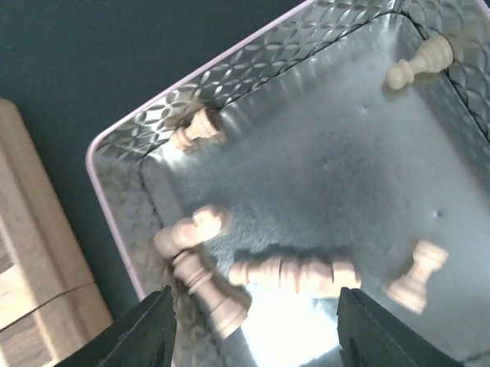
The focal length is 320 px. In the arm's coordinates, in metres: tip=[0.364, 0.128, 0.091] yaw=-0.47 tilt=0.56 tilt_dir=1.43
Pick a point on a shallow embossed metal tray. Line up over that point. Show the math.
Shallow embossed metal tray: pixel (336, 162)
Where the gripper would land: (280, 272)
Gap right in the picture: about 0.028 m
Gap up in the picture: about 0.055 m
Picture right, in the arm's axes = (cos(yaw), sin(yaw)) = (cos(-0.47), sin(-0.47)) = (0.892, -0.453)
Picture up, in the arm's axes = (-sin(yaw), cos(yaw)) = (0.453, 0.892)
Move = gap right * picture right + gap up * picture up = 0.028 * (0.892, -0.453) + 0.055 * (0.453, 0.892) = (0.050, 0.036) m
Target = tip + move = (0.364, 0.128) + (0.050, 0.036) = (0.414, 0.164) m
Length of the move = sqrt(0.050^2 + 0.036^2) = 0.062 m
Lined up before the move (within 0.02 m)? 0.062 >= 0.02, so no
